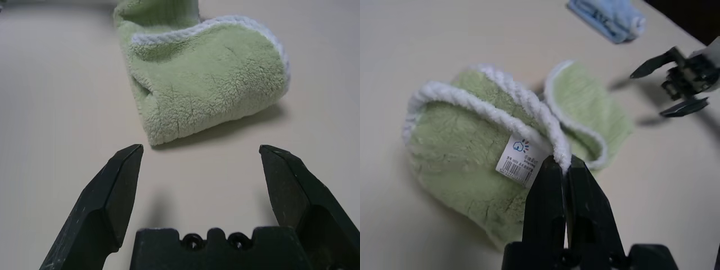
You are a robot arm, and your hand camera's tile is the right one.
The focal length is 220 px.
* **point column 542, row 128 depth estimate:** 118mm
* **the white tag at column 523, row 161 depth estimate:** 124mm
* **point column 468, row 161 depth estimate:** 128mm
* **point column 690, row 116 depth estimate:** 385mm
